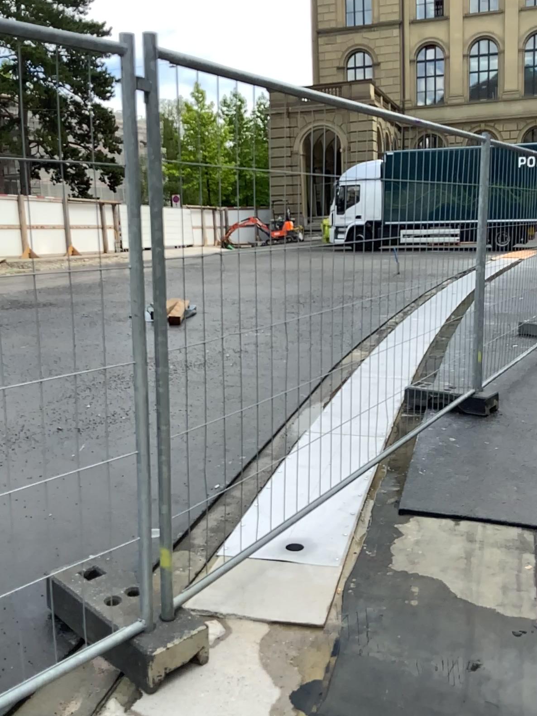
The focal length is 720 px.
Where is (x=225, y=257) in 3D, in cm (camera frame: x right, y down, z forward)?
(-15, -36, 257)

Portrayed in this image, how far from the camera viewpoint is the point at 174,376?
2373 mm

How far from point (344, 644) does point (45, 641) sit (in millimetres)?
1017

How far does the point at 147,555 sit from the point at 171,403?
52 cm

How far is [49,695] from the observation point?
2.29 m

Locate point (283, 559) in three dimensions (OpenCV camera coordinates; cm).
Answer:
(6, 87, 311)

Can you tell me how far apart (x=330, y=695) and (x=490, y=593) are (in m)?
0.88

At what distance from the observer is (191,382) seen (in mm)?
2487

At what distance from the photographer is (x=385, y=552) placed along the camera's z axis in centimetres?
321

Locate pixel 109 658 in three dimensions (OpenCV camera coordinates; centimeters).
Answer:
(-50, 95, 230)

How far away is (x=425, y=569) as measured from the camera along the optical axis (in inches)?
119

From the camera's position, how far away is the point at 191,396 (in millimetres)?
2501

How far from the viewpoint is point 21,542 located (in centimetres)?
197

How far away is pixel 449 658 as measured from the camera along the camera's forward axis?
2.40 metres

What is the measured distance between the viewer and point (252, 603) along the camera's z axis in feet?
9.12
